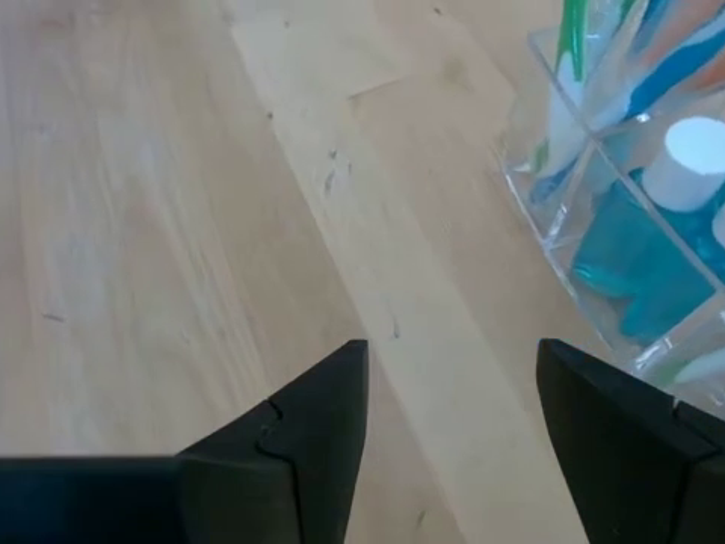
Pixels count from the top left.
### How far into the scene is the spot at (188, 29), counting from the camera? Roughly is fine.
approx. 34 centimetres

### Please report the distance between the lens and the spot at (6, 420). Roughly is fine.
approx. 22 centimetres

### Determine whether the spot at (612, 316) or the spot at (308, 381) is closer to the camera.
the spot at (308, 381)

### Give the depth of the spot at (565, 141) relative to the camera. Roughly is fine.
approx. 19 centimetres

